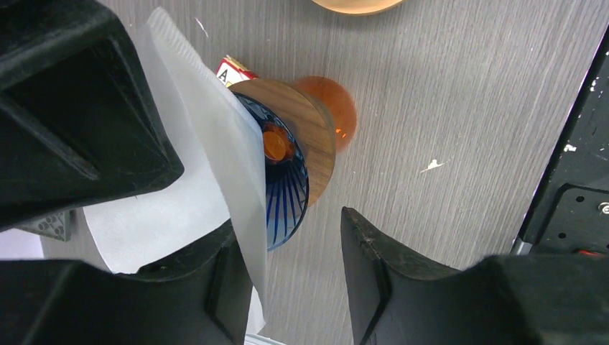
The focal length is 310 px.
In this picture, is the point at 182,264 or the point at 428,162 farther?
the point at 428,162

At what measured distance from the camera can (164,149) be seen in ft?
0.340

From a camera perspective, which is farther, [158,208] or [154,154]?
[158,208]

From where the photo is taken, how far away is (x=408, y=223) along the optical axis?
352mm

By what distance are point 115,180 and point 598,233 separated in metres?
0.396

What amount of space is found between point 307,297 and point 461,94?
1.034 feet

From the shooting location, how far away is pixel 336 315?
0.425 m

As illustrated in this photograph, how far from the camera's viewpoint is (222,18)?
0.335 metres

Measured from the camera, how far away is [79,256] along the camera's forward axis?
21.37 inches

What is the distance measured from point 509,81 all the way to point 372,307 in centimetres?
28.8

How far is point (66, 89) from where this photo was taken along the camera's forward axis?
69mm

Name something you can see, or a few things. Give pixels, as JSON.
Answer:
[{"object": "filter", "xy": [209, 144]}, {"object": "blue ribbed cone", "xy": [287, 188]}]

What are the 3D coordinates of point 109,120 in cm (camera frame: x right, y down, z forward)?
(-5.2, -1.4, 8.2)

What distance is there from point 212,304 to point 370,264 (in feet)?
0.132

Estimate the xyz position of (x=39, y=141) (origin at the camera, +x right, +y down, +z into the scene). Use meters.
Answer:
(-0.062, -0.008, 0.072)

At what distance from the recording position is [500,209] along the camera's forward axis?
12.54 inches

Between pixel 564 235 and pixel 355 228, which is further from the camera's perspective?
pixel 564 235

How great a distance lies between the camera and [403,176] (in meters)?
0.336
